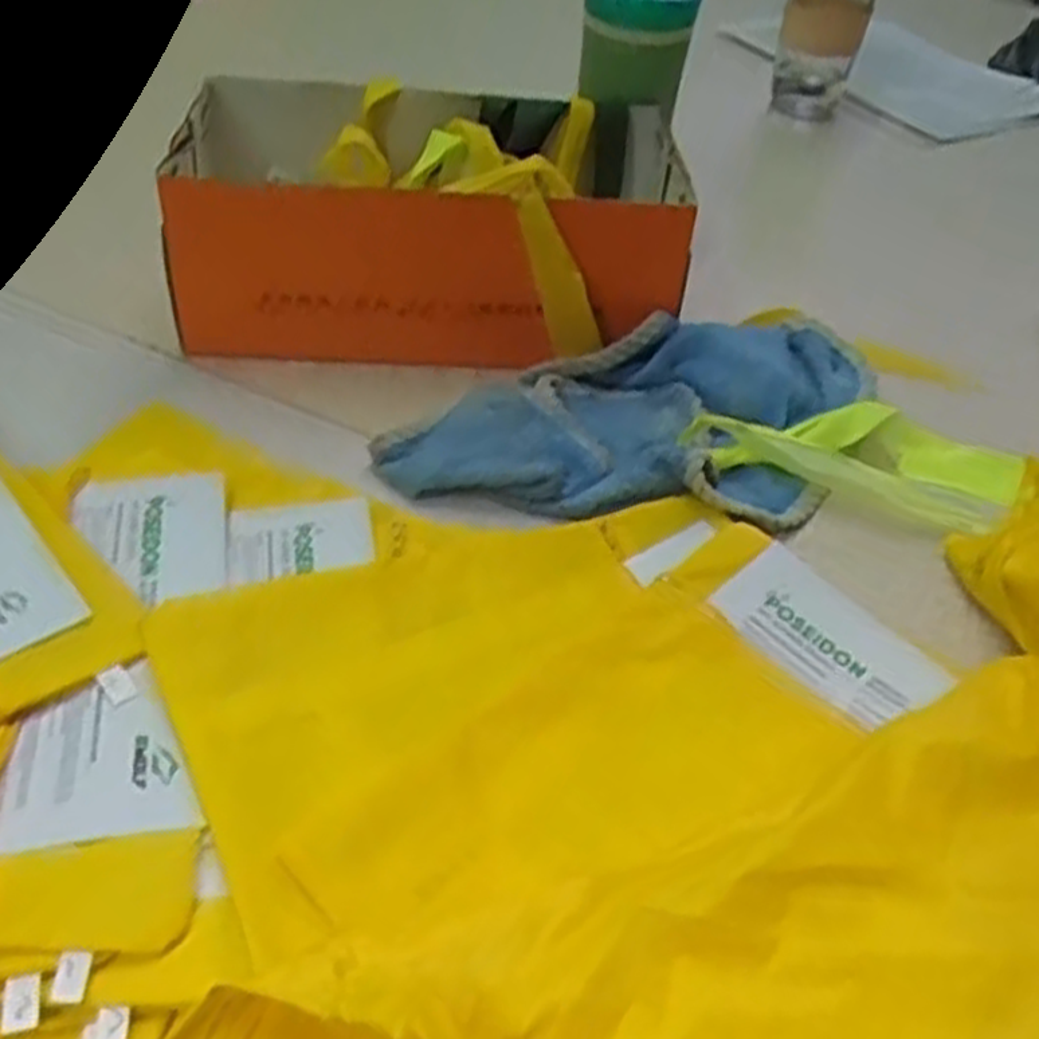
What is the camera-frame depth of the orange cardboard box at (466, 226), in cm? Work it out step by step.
Edges: (159, 215), (693, 236)
Real span parallel to the image plane ≈ 32.9 cm
Span in pixels = √((693 - 159)² + (236 - 215)²) = 534 px
Focal length ≈ 1050 px
Distance = focal length × real span / span in pixels = 1050 × 32.9 / 534 = 64.7 cm
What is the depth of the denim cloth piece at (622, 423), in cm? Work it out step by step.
Edges: (371, 458), (822, 493)
Real span parallel to the image plane ≈ 24.8 cm
Span in pixels = √((822 - 371)² + (493 - 458)²) = 452 px
Distance = focal length × real span / span in pixels = 1050 × 24.8 / 452 = 57.6 cm
